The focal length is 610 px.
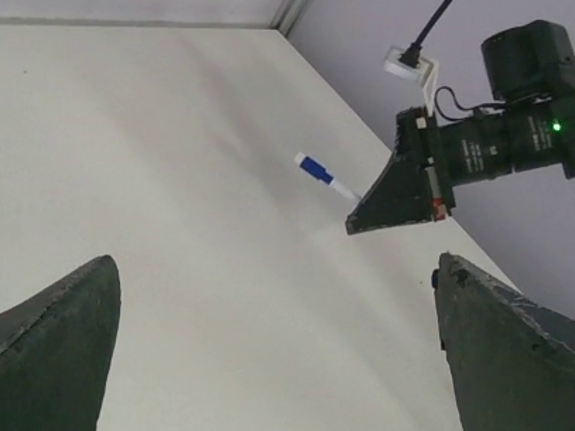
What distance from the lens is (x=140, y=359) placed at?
446 mm

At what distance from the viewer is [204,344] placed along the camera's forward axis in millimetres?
482

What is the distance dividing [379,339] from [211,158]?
0.253 metres

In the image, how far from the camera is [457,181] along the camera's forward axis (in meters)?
0.532

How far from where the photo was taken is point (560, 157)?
0.496m

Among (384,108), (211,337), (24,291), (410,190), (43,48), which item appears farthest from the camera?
(384,108)

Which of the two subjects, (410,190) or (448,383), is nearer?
(410,190)

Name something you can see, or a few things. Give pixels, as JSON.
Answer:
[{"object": "blue-capped pen", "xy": [321, 171]}]

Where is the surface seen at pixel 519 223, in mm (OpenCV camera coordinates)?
(314, 11, 824)

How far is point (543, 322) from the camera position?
0.101 m

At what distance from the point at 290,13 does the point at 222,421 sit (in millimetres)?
699

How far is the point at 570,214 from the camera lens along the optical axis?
30.66 inches

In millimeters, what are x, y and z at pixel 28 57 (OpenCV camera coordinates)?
(-263, -161, 609)

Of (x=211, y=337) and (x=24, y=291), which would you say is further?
(x=211, y=337)

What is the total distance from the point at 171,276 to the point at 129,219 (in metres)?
0.065

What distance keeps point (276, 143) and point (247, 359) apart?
0.309 metres

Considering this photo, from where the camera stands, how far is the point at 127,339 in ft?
1.481

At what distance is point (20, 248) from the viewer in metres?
0.458
